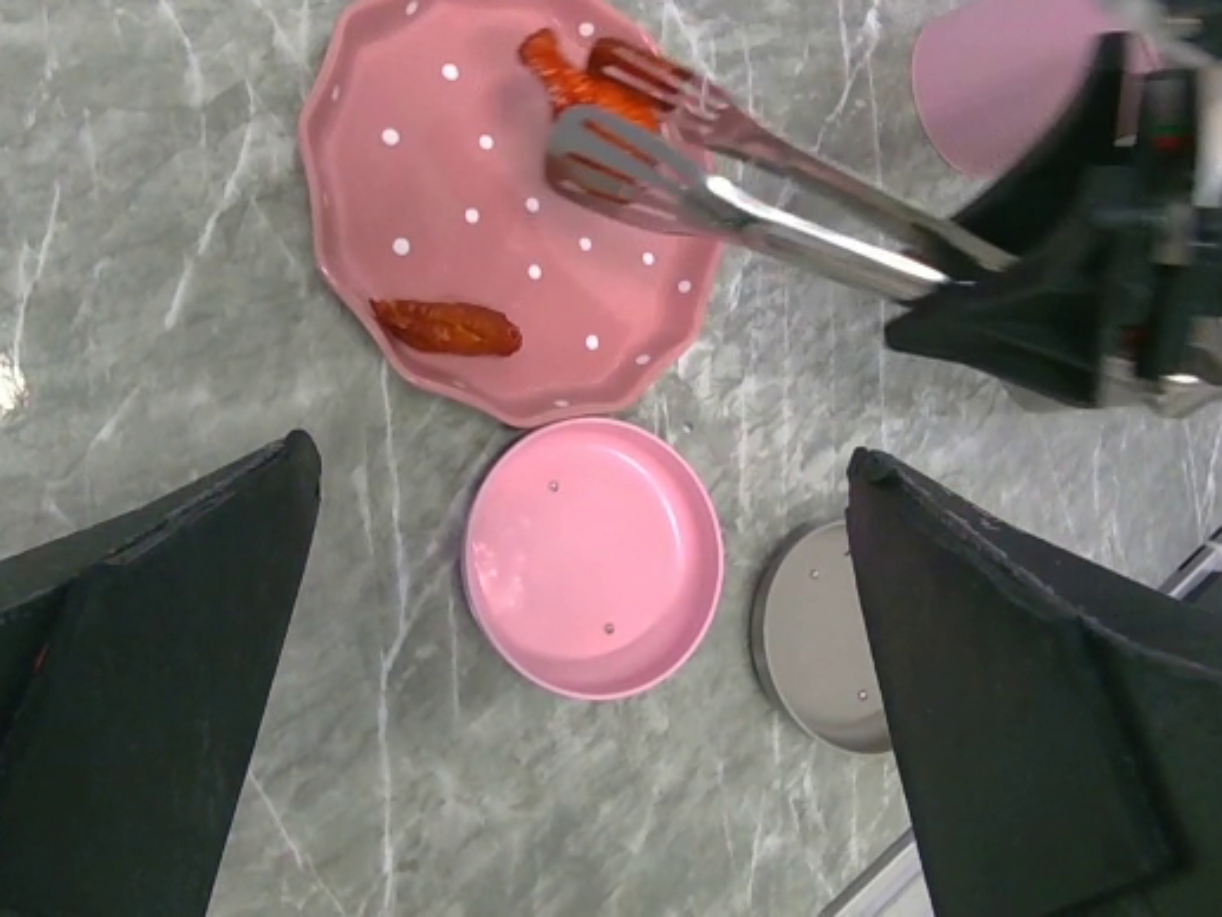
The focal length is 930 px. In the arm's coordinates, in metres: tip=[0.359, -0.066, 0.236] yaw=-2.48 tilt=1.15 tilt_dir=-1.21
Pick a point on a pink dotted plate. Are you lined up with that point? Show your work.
Pink dotted plate: at (429, 88)
Spot straight below the gripper: (264, 492)
Error right in the image ≈ 0.049 m
Error up in the image ≈ 0.165 m
Image right, in the arm's axes = (cos(yaw), sin(yaw)) = (cos(-2.48), sin(-2.48)) = (-0.789, -0.614)
Image up, in the arm's axes = (-sin(yaw), cos(yaw)) = (0.614, -0.789)
Move = error right · image right + error up · image up = 0.049 · (-0.789, -0.614) + 0.165 · (0.614, -0.789) = (0.063, -0.160) m
New position = tip + move = (0.359, -0.066) + (0.063, -0.160) = (0.422, -0.226) m
Distance to move = √(0.063² + (-0.160)²) = 0.172 m
Lined up (within 0.02 m)? 0.172 ≥ 0.02, so no
